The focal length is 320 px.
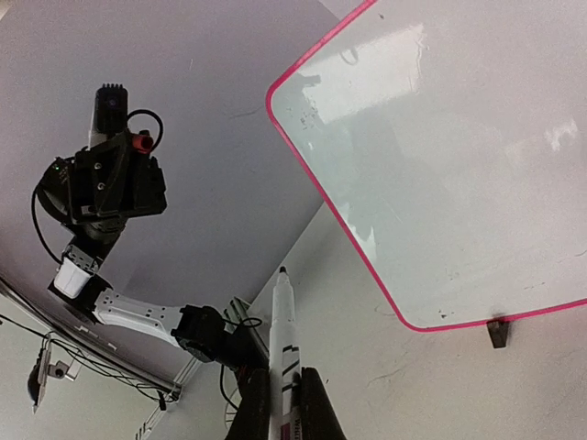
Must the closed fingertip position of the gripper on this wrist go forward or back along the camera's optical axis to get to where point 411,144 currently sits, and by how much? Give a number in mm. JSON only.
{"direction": "forward", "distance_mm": 133}

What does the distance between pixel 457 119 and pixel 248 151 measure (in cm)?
57.4

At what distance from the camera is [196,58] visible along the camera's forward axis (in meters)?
0.64

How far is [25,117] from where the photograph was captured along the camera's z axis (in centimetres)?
51.9

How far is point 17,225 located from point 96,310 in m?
0.31

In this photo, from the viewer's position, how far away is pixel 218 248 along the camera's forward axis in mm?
726

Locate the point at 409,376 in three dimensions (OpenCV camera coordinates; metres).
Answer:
(0.140, 0.178, 0.314)

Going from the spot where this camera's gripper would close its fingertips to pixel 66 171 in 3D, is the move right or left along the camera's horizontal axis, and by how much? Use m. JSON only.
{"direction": "left", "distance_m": 0.266}

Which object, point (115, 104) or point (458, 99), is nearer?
point (458, 99)

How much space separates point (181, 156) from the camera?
66.7cm

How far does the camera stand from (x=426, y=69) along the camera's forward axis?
0.19m

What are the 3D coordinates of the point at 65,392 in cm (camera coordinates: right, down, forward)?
(-64.2, 49.8, 66.4)

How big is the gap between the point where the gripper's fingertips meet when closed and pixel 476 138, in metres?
0.20

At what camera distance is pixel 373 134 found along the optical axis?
24.2 cm

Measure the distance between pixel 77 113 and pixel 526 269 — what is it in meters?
0.81

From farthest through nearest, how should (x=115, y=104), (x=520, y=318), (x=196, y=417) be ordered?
1. (x=196, y=417)
2. (x=115, y=104)
3. (x=520, y=318)

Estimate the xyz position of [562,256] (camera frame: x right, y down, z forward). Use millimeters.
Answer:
(219, 28, 185)

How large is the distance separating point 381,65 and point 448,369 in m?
0.30

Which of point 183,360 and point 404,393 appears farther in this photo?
point 183,360

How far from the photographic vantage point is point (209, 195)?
0.70 m

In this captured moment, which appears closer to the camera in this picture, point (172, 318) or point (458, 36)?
point (458, 36)

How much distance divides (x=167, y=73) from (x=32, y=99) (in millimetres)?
331

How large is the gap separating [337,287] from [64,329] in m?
0.65

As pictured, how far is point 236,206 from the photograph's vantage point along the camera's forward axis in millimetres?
728

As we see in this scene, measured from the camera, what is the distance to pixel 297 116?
274 millimetres

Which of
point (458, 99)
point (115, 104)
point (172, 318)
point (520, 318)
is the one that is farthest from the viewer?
point (172, 318)

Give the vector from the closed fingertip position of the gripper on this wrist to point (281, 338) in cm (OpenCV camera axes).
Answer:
(-0.4, -1.2, 0.7)
